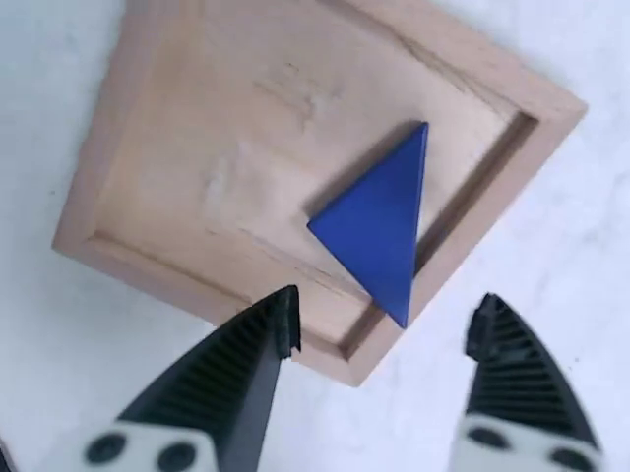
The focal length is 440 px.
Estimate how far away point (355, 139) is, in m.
0.13
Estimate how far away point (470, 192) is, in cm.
14.2
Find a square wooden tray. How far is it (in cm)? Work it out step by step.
Location: (139, 147)
Edges: (109, 65), (482, 236)
Size in pixels = sqrt((482 - 109)^2 + (236 - 65)^2) = 410 px
Physical size: about 12.4 cm
Distance = focal length * physical size / size in pixels = 440 * 12.4 / 410 = 13.3 cm
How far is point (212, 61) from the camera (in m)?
0.12
